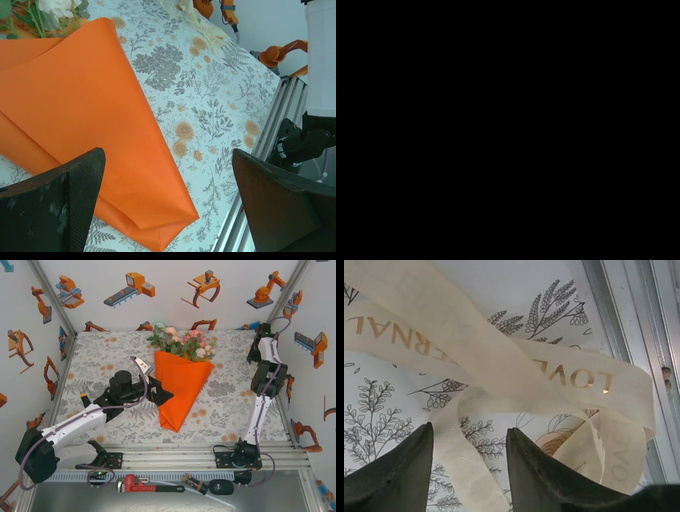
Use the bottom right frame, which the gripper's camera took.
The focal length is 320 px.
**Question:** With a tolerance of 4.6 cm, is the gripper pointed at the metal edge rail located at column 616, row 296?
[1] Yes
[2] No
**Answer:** [2] No

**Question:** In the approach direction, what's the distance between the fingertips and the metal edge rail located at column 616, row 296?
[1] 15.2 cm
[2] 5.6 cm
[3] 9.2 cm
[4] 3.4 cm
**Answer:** [2] 5.6 cm

